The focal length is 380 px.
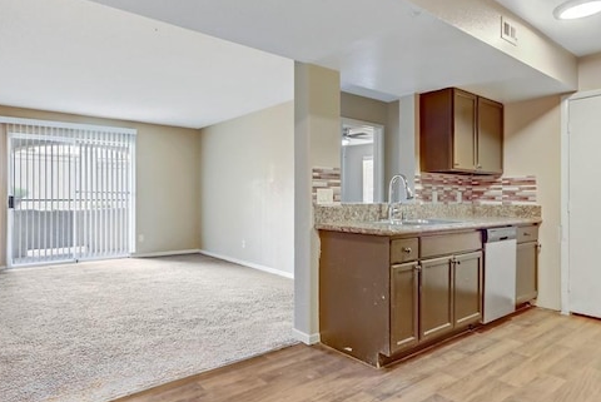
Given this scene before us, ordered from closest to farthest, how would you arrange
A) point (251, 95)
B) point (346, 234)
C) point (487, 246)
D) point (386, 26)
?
point (386, 26), point (346, 234), point (487, 246), point (251, 95)

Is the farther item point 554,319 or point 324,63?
point 554,319

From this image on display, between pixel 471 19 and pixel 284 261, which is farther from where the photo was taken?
pixel 284 261

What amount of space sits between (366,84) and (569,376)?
2501mm

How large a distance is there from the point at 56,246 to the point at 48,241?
150mm

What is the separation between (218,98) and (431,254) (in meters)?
3.48

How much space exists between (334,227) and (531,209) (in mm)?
2382

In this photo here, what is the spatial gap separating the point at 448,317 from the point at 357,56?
197 cm

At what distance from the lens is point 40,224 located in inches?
215

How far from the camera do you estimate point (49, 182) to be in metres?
5.50

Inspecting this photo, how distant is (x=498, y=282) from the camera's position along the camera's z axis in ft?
11.1

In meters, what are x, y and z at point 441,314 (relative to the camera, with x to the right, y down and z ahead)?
(0.98, 0.80, 2.81)

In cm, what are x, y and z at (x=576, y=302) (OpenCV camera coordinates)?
(248, 92, 375)

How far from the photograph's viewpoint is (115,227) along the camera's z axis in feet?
20.6

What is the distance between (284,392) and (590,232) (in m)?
3.14

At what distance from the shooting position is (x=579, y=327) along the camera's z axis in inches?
136

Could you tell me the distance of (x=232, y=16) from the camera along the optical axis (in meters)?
2.02

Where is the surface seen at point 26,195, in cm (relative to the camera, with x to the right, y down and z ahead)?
(-410, -7, 530)

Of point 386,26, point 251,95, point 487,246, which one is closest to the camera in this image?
point 386,26

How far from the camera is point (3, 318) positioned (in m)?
3.14

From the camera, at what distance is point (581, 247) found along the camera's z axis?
3718 mm

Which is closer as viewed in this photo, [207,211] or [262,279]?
[262,279]

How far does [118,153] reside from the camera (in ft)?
20.5
